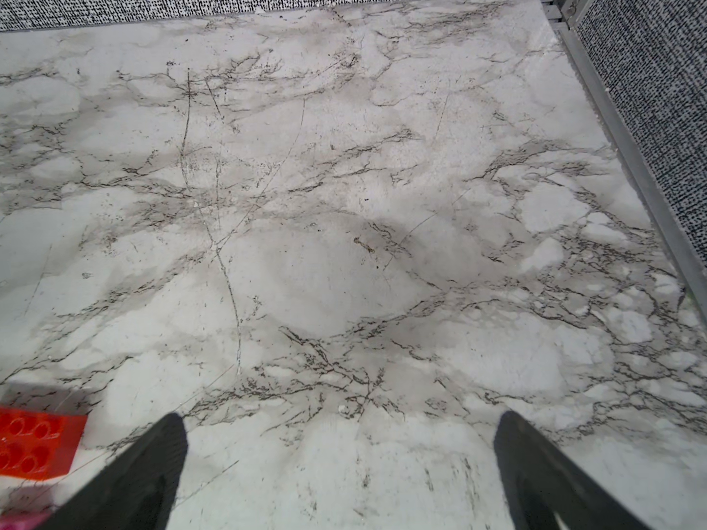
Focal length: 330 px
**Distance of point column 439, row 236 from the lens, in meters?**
0.267 m

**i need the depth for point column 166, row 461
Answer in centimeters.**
8.8 cm

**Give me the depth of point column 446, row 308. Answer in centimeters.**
24.6 cm

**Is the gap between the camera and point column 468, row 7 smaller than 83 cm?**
yep

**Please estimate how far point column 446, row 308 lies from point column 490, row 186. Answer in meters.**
0.112 m

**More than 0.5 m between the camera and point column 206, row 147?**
nope

